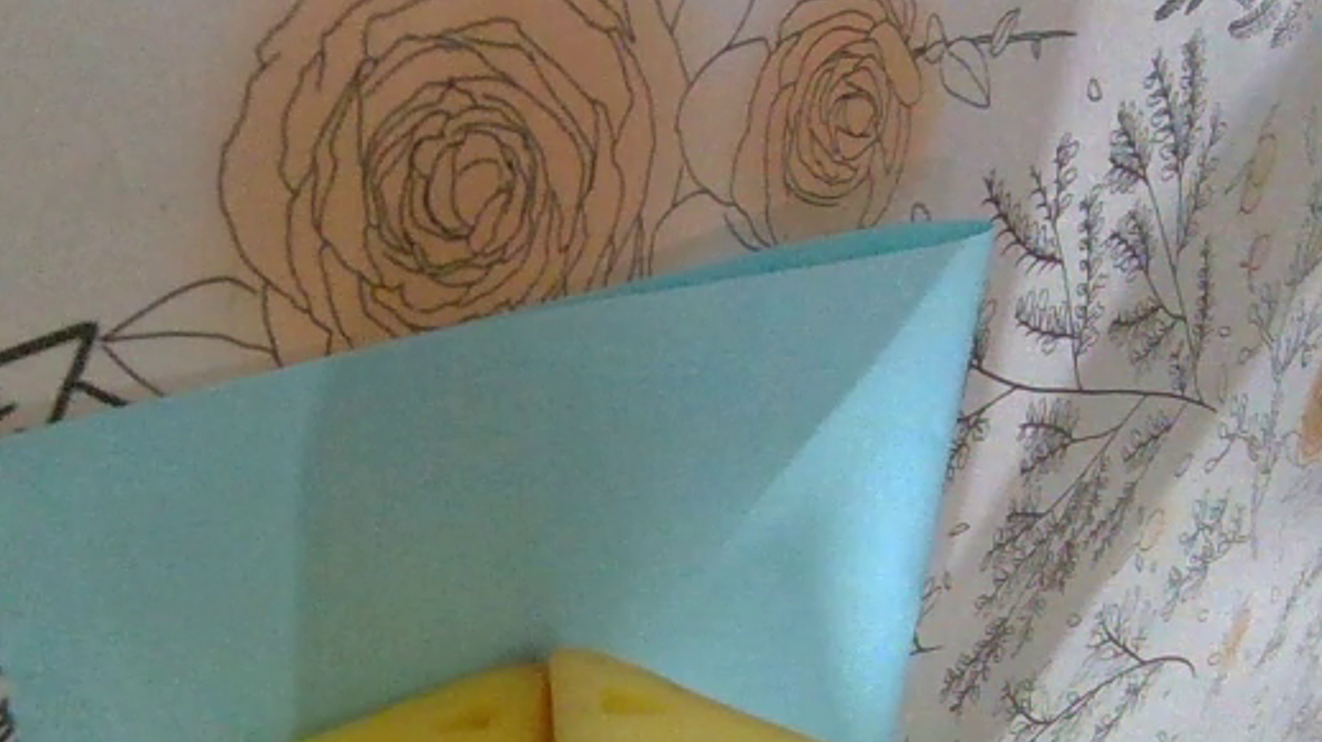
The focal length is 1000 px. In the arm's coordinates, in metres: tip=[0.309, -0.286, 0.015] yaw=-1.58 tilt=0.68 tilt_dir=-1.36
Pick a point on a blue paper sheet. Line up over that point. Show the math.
Blue paper sheet: at (677, 475)
Going straight down, the gripper lands at: (541, 700)
Error right in the image ≈ 0.013 m
Error up in the image ≈ 0.021 m
Image right, in the arm's axes = (cos(yaw), sin(yaw)) = (cos(-1.58), sin(-1.58)) = (-0.009, -1.000)
Image up, in the arm's axes = (-sin(yaw), cos(yaw)) = (1.000, -0.009)
Move = error right · image right + error up · image up = 0.013 · (-0.009, -1.000) + 0.021 · (1.000, -0.009) = (0.021, -0.013) m
Goal = tip + move = (0.309, -0.286) + (0.021, -0.013) = (0.330, -0.299) m
Length of the move = √(0.021² + (-0.013)²) = 0.025 m
Lined up to begin with (within 0.02 m)? 0.025 ≥ 0.02, so no
